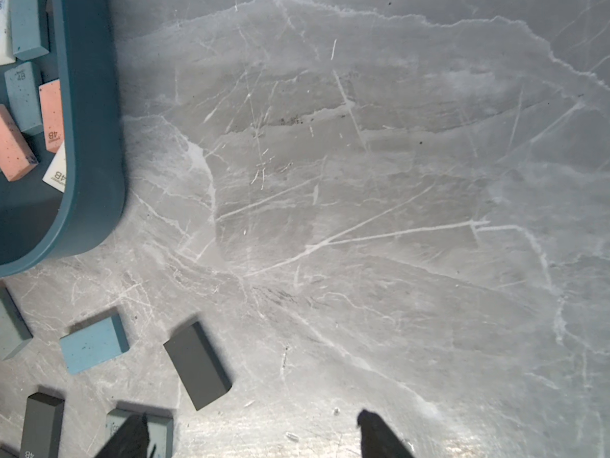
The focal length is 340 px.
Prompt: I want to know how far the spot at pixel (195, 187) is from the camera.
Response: Approx. 22.1 centimetres

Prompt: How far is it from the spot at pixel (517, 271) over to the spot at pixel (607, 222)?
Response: Approx. 4.7 centimetres

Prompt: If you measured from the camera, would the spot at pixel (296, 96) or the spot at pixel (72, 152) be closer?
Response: The spot at pixel (72, 152)

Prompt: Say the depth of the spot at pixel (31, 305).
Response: Approx. 22.7 centimetres

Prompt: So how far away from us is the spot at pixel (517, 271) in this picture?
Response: Approx. 20.4 centimetres

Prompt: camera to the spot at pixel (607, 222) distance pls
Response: Approx. 20.2 centimetres

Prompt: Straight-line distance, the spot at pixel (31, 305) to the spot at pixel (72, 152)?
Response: Approx. 14.2 centimetres

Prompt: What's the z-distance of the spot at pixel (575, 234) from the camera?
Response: Approx. 20.3 centimetres

